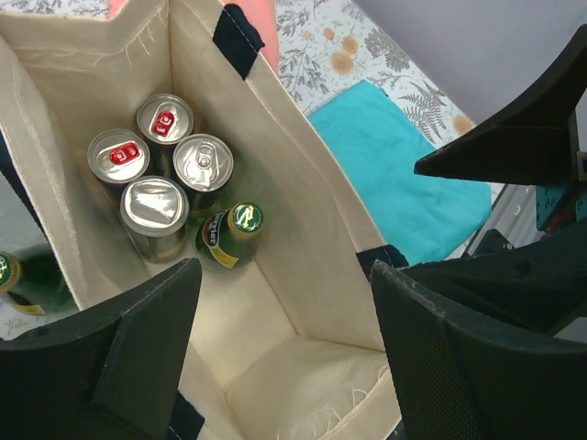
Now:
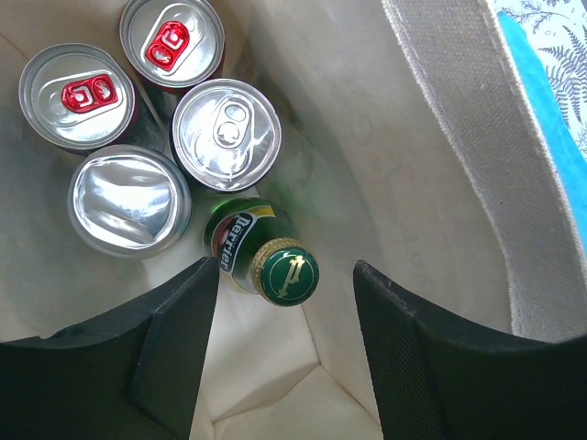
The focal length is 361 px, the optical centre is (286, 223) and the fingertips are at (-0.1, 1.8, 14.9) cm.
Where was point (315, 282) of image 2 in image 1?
[263, 221]
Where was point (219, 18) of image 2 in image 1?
[187, 106]
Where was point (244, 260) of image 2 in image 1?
[224, 230]
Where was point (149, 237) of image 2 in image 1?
[168, 220]
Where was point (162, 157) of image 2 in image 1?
[170, 179]
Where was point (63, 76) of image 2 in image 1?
[109, 146]
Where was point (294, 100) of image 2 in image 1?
[234, 143]
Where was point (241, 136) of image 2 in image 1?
[211, 161]
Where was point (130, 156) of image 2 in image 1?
[153, 180]
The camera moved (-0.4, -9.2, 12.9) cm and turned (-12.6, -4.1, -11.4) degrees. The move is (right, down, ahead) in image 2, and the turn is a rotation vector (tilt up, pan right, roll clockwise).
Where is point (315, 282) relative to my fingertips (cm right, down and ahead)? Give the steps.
Same point in image 1: (263, 221)
Lens distortion: small
Corrected for the turn = (263, 221) rotated by (12.6, 4.1, 11.4) degrees = (297, 139)
Parallax in y = 139 − 282 = -143 px
Pixels from centre = 139 − 223 = -84 px
Depth = (focal length × move down − pixels from centre × move ahead) ÷ parallax = (361 × (-9.2) − (-84) × 12.9) ÷ (-143) = (-3321.2 − (-1083.6)) ÷ (-143) = -2237.6 ÷ (-143) = 15.6 cm
Right of the camera = (x − centre x) × depth ÷ focal length = (315 − 286) × 15.6 ÷ 361 = 1.3 cm
Down from the camera = (y − centre y) × depth ÷ focal length = (282 − 223) × 15.6 ÷ 361 = 2.5 cm
Offset = (right, down, depth) − fingertips = (1.3, 2.5, 15.6) − (-0.1, 1.8, 14.9) = (1.4, 0.7, 0.7) cm
Between the fingers? maybe
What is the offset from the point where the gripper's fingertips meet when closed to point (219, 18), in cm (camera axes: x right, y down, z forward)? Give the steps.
Same point in image 1: (187, 106)
Lens distortion: small
Corrected for the turn = (187, 106) rotated by (12.6, 4.1, 11.4) degrees = (241, -4)
Parallax in x = 241 − 219 = 22 px
Pixels from centre = 241 − 286 = -45 px
Depth = (focal length × move right − pixels from centre × move ahead) ÷ parallax = (361 × (-0.4) − (-45) × 12.9) ÷ 22 = (-144.4 − (-580.5)) ÷ 22 = 436.1 ÷ 22 = 19.8 cm
Right of the camera ≈ -3.7 cm
Down from the camera ≈ -11.4 cm
Offset = (right, down, depth) − fingertips = (-3.7, -11.4, 19.8) − (-0.1, 1.8, 14.9) = (-3.6, -13.2, 4.9) cm
Between the fingers? no
